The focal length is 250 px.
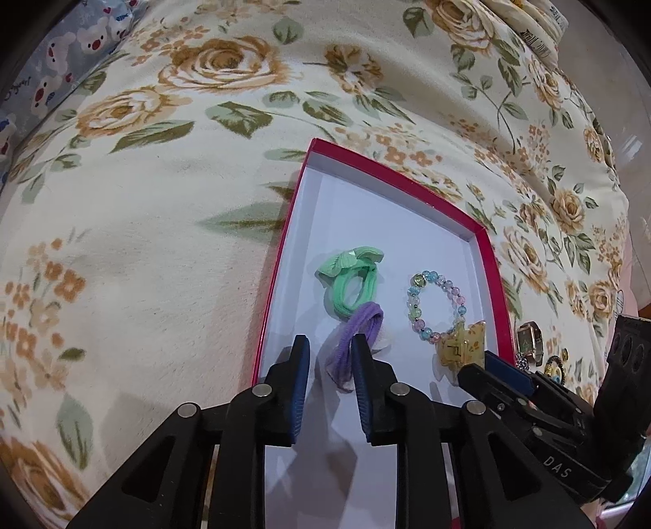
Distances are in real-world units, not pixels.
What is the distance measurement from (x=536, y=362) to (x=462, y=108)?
432 millimetres

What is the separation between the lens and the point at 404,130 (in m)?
0.324

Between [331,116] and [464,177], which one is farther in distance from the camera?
[464,177]

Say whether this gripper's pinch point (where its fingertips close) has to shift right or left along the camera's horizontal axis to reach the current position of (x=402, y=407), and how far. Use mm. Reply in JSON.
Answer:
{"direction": "right", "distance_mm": 23}

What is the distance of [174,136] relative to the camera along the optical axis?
0.185 metres

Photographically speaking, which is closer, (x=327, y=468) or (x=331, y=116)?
(x=327, y=468)

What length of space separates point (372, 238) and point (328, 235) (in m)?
0.038

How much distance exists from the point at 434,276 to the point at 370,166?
0.365 feet

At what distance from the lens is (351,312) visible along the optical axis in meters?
0.150

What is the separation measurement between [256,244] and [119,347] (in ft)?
0.375

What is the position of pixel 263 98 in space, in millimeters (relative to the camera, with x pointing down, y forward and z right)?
(-227, 248, -83)

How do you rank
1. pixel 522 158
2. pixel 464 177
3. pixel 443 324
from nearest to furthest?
pixel 443 324 → pixel 464 177 → pixel 522 158

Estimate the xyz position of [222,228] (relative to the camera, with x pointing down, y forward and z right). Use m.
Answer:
(-0.034, 0.155, -0.072)

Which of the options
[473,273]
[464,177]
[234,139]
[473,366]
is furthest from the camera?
[464,177]

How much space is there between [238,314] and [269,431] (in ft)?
0.269

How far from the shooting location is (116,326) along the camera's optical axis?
0.372 ft

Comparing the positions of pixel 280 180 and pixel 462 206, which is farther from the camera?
pixel 462 206

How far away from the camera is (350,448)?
122 millimetres

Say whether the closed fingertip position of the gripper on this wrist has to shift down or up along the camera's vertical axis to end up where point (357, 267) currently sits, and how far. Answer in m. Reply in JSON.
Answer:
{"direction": "up", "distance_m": 0.042}

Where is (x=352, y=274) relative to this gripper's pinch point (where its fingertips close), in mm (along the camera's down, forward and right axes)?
(-38, 32, 15)

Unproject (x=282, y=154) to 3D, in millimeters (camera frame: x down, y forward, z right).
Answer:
(-120, 219, -45)

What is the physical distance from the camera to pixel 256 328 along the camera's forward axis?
135mm

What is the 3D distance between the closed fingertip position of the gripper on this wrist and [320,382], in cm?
2.4

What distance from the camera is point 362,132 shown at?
279mm

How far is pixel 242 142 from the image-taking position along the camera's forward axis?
0.689ft

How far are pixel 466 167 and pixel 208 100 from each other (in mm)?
397

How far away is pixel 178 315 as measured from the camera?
126mm
